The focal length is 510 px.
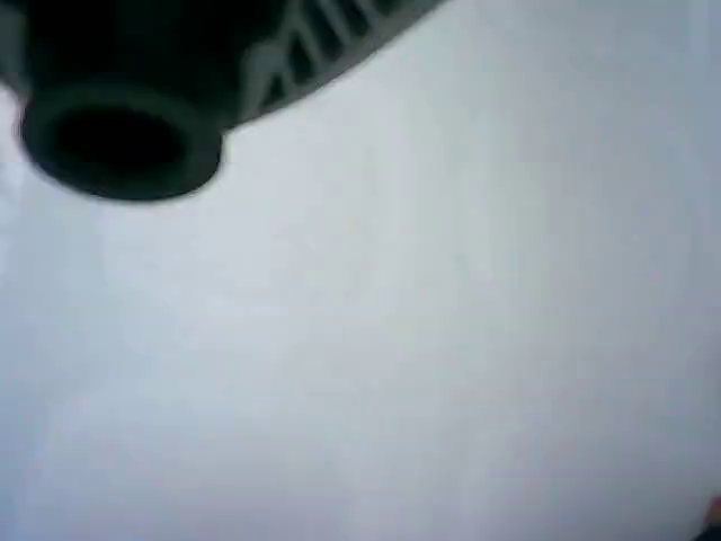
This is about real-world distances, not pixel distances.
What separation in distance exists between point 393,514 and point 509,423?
82 millimetres

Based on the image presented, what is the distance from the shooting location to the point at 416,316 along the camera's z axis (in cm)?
22.7

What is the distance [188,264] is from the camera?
22.1 centimetres

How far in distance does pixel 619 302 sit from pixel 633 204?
4.4cm

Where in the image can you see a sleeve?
(118, 140)

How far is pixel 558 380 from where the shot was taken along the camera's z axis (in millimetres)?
237

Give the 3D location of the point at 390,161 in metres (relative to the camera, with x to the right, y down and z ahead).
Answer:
(0.014, -0.040, 0.201)

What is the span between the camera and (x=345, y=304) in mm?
226

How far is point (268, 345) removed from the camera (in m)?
0.235

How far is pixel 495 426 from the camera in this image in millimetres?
249

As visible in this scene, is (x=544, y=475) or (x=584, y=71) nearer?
(x=584, y=71)

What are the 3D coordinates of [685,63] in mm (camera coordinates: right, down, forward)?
(119, -72, 184)

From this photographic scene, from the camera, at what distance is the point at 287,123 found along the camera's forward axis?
196 mm

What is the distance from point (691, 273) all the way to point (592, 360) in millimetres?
55

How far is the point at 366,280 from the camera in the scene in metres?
0.221

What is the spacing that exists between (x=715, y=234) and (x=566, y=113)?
8.2cm
